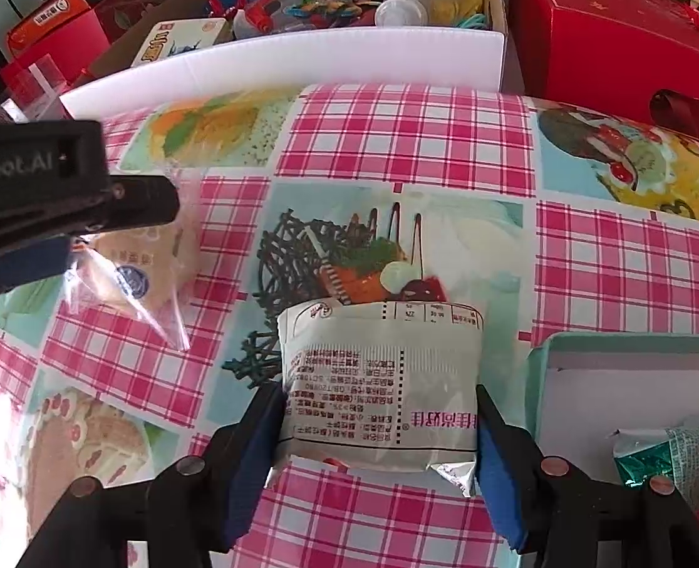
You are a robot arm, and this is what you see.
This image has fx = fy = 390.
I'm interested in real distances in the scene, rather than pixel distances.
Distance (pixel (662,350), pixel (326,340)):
5 inches
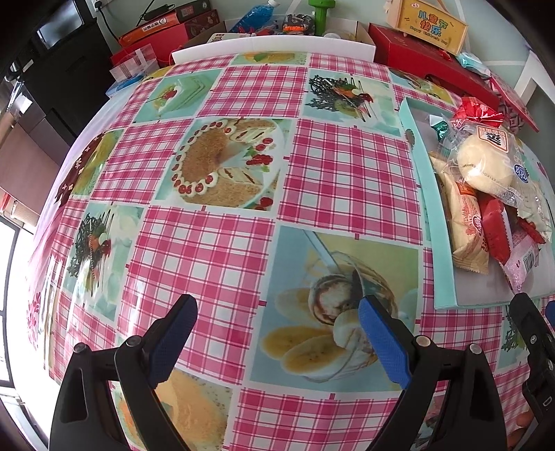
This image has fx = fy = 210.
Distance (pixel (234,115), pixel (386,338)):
10 inches
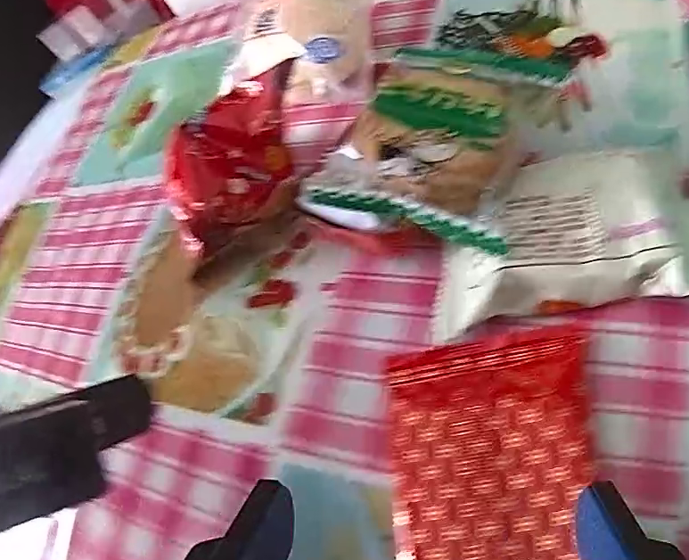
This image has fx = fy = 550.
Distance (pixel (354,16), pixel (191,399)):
7 inches
